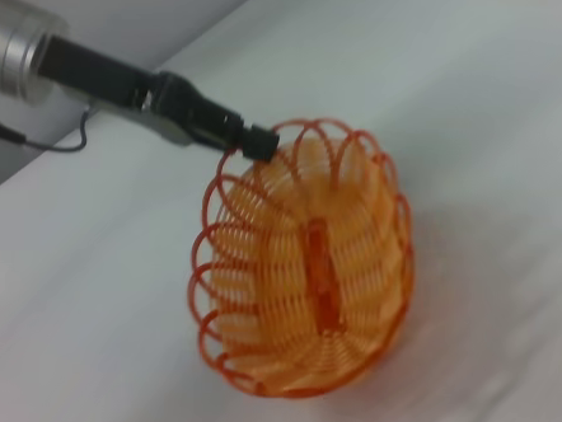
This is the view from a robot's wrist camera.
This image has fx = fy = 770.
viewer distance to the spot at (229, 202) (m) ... 0.481
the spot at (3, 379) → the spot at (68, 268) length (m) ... 0.109
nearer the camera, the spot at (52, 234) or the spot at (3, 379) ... spot at (3, 379)
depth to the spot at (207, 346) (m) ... 0.481
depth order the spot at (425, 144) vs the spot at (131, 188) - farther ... spot at (131, 188)
